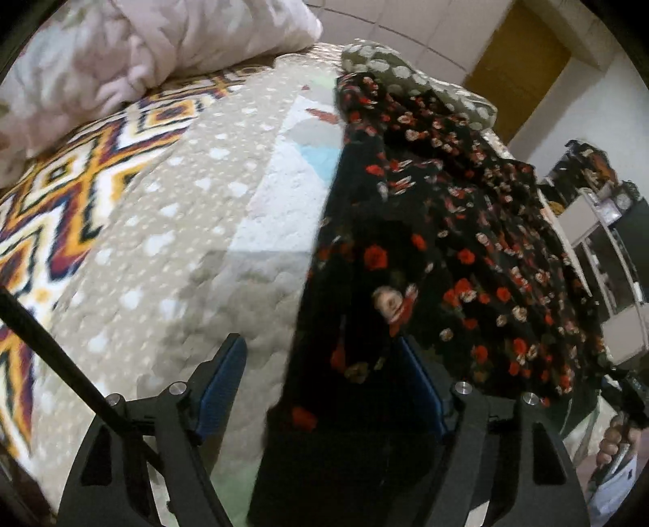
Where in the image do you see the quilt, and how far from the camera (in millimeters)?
[211,251], 133 millimeters

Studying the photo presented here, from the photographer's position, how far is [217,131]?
0.192 metres

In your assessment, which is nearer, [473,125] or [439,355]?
[439,355]

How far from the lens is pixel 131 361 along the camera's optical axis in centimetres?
8.7

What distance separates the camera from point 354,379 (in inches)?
3.91

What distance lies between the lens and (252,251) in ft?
0.467

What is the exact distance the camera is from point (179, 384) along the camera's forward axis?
7.0cm

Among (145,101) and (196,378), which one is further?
(145,101)

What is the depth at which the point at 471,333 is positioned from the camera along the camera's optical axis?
0.479 feet

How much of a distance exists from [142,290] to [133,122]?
0.737ft

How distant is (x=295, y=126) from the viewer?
0.758 ft

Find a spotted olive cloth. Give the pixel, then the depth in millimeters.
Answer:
[406,77], 383 millimeters

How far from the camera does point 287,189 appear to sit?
0.584 feet

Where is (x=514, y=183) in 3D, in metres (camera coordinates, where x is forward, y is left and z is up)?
(0.297, -0.309, 0.142)

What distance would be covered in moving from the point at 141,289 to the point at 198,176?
0.094 meters

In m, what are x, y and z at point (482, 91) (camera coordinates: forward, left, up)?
(1.809, -1.790, 2.023)

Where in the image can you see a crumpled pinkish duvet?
(142,49)

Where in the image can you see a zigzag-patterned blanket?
(81, 170)

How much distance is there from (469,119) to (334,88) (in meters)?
0.368

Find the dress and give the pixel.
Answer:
(426, 251)

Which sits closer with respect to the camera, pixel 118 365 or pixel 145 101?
pixel 118 365

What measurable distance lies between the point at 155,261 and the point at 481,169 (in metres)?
0.370
